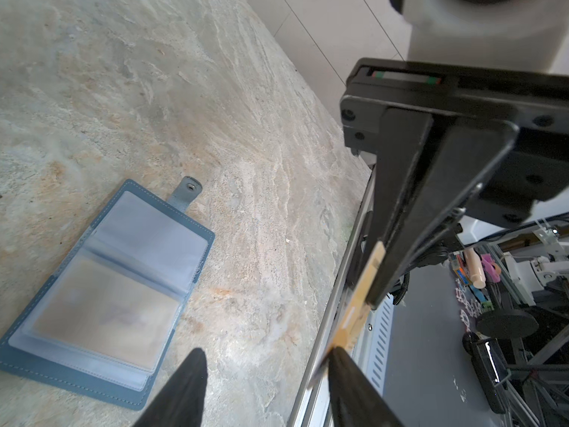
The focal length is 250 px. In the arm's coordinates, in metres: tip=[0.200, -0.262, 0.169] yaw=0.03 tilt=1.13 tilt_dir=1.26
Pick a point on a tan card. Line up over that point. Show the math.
Tan card: at (101, 315)
Spot straight below the gripper: (150, 374)
Error right in the image ~ -0.046 m
Error up in the image ~ 0.036 m
Image right, in the arm's axes = (cos(yaw), sin(yaw)) = (cos(0.03), sin(0.03)) = (1.000, 0.030)
Image up, in the arm's axes = (-sin(yaw), cos(yaw)) = (-0.030, 1.000)
Move = error right * image right + error up * image up = -0.046 * (1.000, 0.030) + 0.036 * (-0.030, 1.000) = (-0.047, 0.035) m
Target = tip + move = (0.200, -0.262) + (-0.047, 0.035) = (0.153, -0.227) m
Distance to move = sqrt((-0.047)**2 + 0.035**2) = 0.059 m
Lined up already (within 0.02 m)? 0.059 >= 0.02, so no
